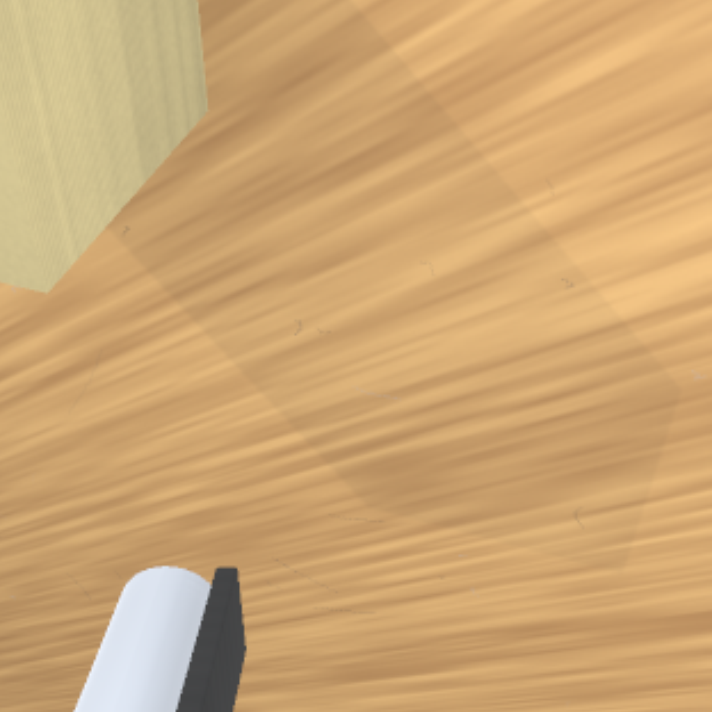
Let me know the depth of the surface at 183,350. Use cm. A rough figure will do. 14 centimeters
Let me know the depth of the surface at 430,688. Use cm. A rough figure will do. 19 centimeters
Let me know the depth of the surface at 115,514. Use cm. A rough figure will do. 18 centimeters
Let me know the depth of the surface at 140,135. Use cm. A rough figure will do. 10 centimeters
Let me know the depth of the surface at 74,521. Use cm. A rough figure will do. 19 centimeters
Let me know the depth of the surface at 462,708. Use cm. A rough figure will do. 19 centimeters
